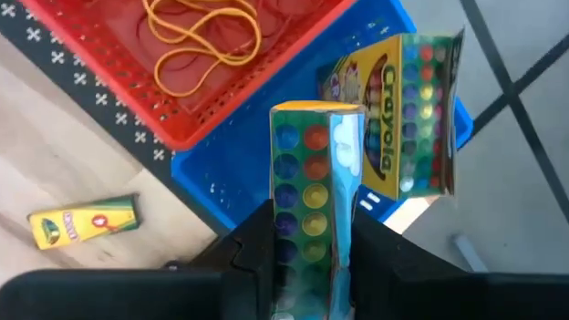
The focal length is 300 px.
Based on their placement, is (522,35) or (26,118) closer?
(26,118)

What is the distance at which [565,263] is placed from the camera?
1794 millimetres

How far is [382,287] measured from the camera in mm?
67

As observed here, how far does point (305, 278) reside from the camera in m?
0.082

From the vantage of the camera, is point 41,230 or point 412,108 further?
point 41,230

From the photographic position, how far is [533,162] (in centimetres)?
158.8

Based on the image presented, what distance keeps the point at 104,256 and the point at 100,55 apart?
0.274m

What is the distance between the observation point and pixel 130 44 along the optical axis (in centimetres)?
17.9

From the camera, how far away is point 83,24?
147mm

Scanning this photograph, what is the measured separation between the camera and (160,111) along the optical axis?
0.154 m

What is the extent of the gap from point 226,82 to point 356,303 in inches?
6.13

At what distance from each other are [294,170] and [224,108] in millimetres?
78

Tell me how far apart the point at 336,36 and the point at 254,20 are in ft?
0.211

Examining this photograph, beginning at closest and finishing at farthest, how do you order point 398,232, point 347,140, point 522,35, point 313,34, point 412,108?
point 347,140 → point 412,108 → point 313,34 → point 398,232 → point 522,35

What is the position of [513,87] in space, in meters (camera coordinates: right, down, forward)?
(1.148, -0.360, 1.464)

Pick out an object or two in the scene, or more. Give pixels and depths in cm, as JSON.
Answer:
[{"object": "crayon box", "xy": [305, 185], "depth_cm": 8.1}, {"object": "blue basket", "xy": [258, 168], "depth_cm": 23.0}]

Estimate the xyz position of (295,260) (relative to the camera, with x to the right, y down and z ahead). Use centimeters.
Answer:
(0.3, 2.8, 8.2)

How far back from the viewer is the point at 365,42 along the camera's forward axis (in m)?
0.206
